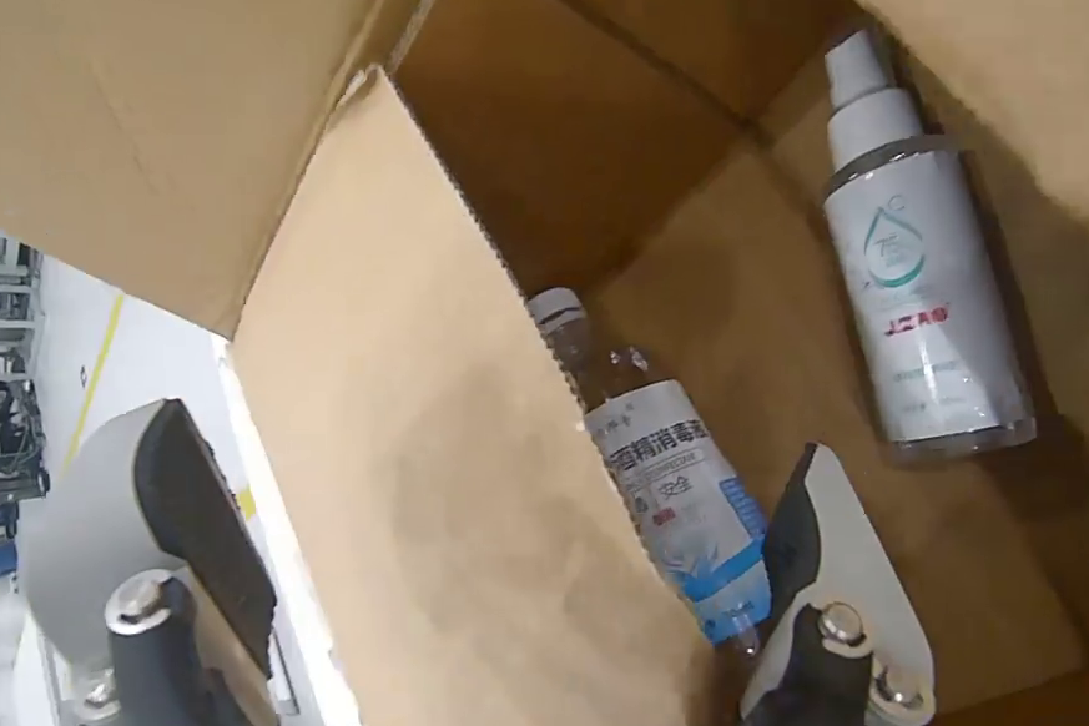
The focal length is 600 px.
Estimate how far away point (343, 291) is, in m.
0.17
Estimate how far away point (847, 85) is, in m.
0.18
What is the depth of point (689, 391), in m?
0.26
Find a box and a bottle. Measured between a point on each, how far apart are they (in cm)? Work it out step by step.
Box: at (233, 50), depth ≈ 15.6 cm
Bottle: at (900, 210), depth ≈ 17.3 cm
Difference in the image plane ≈ 19.5 cm
Depth difference = 17.3 - 15.6 = 1.7 cm
Distance = √(difference in the image plane² + depth difference²) = √(19.5² + 1.7²) = 19.6 cm
